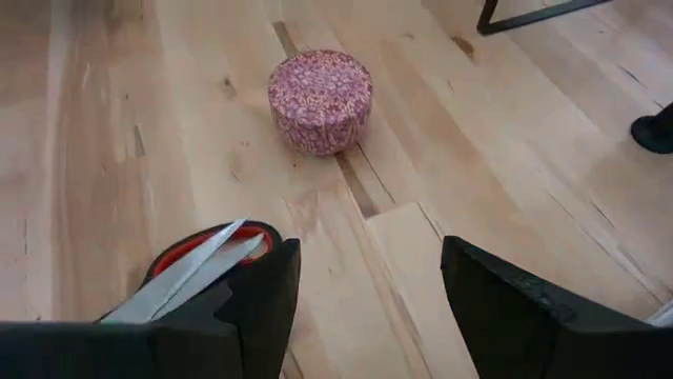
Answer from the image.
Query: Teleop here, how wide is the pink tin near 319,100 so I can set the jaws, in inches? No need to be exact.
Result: The real-world width of the pink tin near 319,100 is close to 2 inches.
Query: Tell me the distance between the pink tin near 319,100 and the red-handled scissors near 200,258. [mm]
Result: Measured in 3D, the distance from the pink tin near 319,100 to the red-handled scissors near 200,258 is 105 millimetres.
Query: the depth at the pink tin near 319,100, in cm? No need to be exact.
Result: The pink tin near 319,100 is at a depth of 19 centimetres.
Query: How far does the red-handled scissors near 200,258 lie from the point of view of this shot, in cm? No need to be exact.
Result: Measured from the camera, the red-handled scissors near 200,258 is 17 centimetres away.
